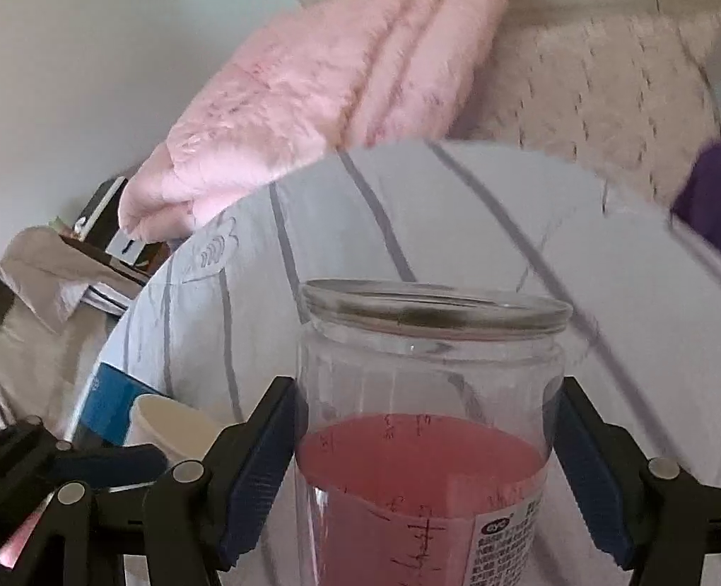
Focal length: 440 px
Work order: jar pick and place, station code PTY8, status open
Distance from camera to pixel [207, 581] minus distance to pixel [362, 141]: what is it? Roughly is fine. -28 inches.
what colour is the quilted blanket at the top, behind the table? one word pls Pink
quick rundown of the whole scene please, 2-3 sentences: A black two-fingered gripper is holding a clear jar with reddish-pink contents above a round white table with grey stripes. A pale cup and a blue object sit at the left, partly behind the gripper. In the background there's a puffy pink blanket, a beige textured cover and some clutter off to the left.
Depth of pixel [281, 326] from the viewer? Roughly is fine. 11 inches.
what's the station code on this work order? Station code PTY8
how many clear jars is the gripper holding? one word One
